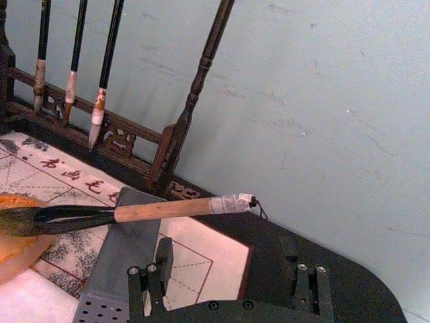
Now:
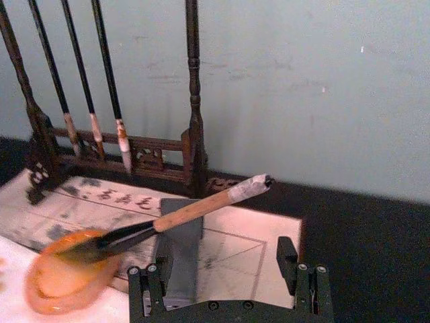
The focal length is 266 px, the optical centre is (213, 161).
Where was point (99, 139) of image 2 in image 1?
[70, 101]
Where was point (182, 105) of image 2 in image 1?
[166, 99]
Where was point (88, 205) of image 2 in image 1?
[26, 168]
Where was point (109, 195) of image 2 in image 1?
[55, 165]
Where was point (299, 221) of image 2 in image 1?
[247, 248]
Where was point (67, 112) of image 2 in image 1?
[43, 58]
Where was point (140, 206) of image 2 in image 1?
[89, 187]
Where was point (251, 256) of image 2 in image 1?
[197, 271]
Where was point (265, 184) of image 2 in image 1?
[250, 204]
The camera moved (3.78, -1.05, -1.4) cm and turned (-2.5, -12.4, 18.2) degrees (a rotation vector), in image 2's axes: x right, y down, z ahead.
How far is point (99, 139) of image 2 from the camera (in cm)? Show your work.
In image 1: (70, 101)
Lens distortion: small
Without the rotation = (70, 101) rotated by (2.5, 12.4, -18.2) degrees = (124, 130)
Parallax in x = 124 − 99 = 25 px
Pixels from centre = 124 − 213 = -89 px
Depth = (focal length × move right − pixels from centre × move ahead) / parallax = (266 × 3.78 − (-89) × (-1.4)) / 25 = (1005.48 − 124.6) / 25 = 880.88 / 25 = 35.2 cm
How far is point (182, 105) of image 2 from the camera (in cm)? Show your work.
In image 1: (166, 99)
Lens distortion: small
Without the rotation = (166, 99) rotated by (2.5, 12.4, -18.2) degrees = (204, 97)
Parallax in x = 204 − 182 = 22 px
Pixels from centre = 204 − 213 = -9 px
Depth = (focal length × move right − pixels from centre × move ahead) / parallax = (266 × 3.78 − (-9) × (-1.4)) / 22 = (1005.48 − 12.6) / 22 = 992.88 / 22 = 45.1 cm
